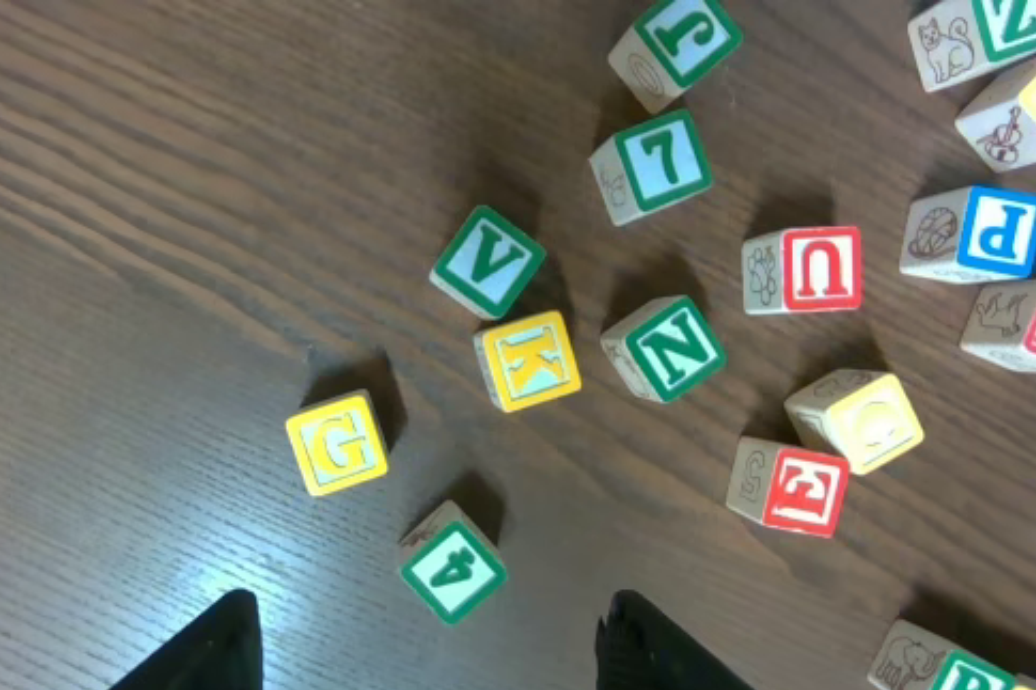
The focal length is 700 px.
[request] Let's figure out how wide the yellow-topped cube at column 332, row 428 is. Report lengths in centimetres. Leave out the unit.
[reply] 3.1
[request] Can I get the width of the green-framed cube at column 490, row 263 (centimetres)? Leave out the unit.
[reply] 3.0
[request] The yellow-topped cube at column 332, row 428 is how far from the camera (centimetres)? Leave out the unit.
[reply] 24.8
